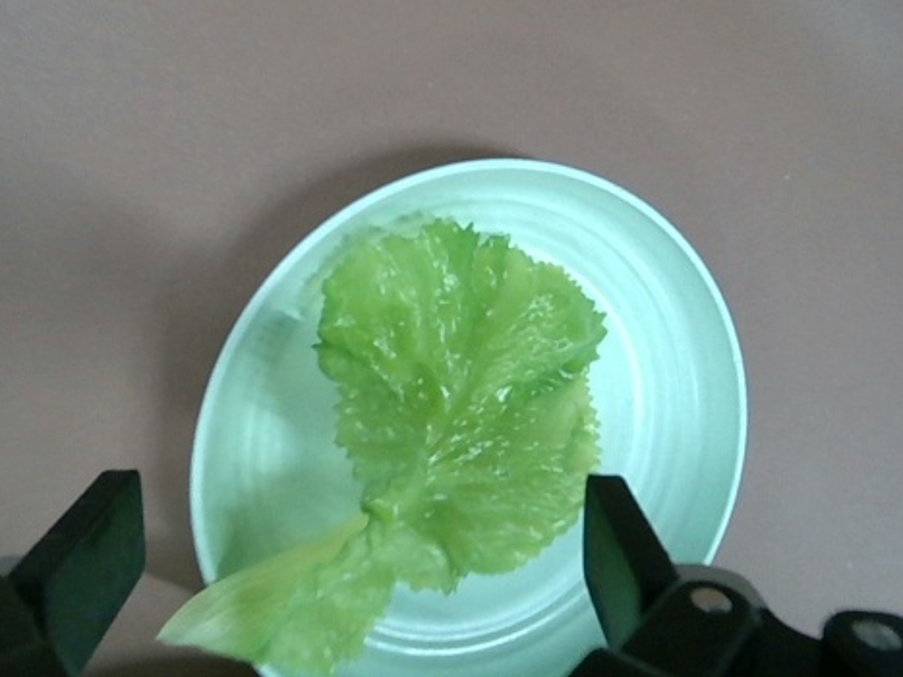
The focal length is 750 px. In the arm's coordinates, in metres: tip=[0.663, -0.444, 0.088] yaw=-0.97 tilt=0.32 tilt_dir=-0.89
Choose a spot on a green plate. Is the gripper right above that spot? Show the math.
Green plate: at (273, 484)
Where the gripper would land: (296, 406)
Offset right in the image: about -0.008 m
Offset up in the image: about -0.025 m
Image right, in the arm's axes = (cos(yaw), sin(yaw)) = (cos(-0.97), sin(-0.97)) = (0.565, -0.825)
Image up, in the arm's axes = (-sin(yaw), cos(yaw)) = (0.825, 0.565)
Move = offset right * image right + offset up * image up = -0.008 * (0.565, -0.825) + (-0.025) * (0.825, 0.565) = (-0.025, -0.008) m
Target = tip + move = (0.663, -0.444) + (-0.025, -0.008) = (0.638, -0.452) m
Distance to move = sqrt((-0.025)^2 + (-0.008)^2) = 0.026 m
Lined up (within 0.02 m)? 0.026 >= 0.02, so no
